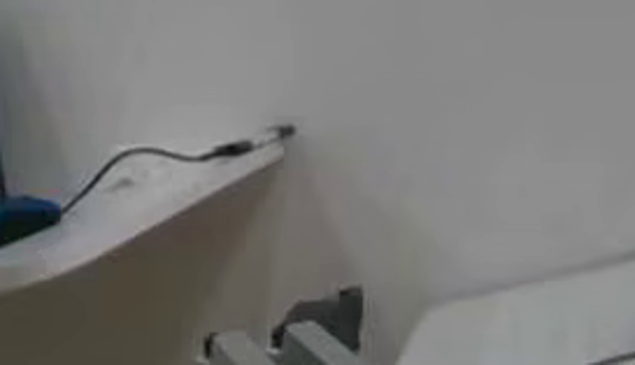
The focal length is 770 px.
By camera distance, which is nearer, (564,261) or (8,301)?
(564,261)

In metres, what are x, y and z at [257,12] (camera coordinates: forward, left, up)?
(0.792, 0.058, 0.172)

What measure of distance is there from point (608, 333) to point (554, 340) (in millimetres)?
45

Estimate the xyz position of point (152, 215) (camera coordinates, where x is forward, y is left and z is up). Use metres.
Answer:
(0.623, 0.121, -0.023)

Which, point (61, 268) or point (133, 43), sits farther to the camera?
point (133, 43)

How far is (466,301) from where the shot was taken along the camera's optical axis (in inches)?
30.21

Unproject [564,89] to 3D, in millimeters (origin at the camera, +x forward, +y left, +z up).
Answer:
(695, -233, 87)

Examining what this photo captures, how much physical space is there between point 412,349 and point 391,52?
11.16 inches

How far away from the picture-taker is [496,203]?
0.75 meters

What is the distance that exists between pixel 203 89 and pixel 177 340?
29.5 cm

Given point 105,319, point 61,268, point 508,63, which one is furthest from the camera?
point 105,319

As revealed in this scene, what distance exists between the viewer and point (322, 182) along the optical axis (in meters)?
0.82

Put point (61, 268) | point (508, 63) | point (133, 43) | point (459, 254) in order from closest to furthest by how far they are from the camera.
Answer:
point (61, 268) < point (508, 63) < point (459, 254) < point (133, 43)

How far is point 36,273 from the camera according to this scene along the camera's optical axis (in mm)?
537

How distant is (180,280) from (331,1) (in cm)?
36.3

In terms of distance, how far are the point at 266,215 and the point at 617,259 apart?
1.217 feet

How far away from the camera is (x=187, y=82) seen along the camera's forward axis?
845 mm

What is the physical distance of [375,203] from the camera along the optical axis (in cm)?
80.0

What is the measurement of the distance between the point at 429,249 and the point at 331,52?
22.5 cm

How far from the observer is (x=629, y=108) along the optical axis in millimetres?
677

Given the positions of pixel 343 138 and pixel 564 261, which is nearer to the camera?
pixel 564 261

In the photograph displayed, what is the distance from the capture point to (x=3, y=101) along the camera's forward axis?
3.092 feet

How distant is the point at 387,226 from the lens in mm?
803
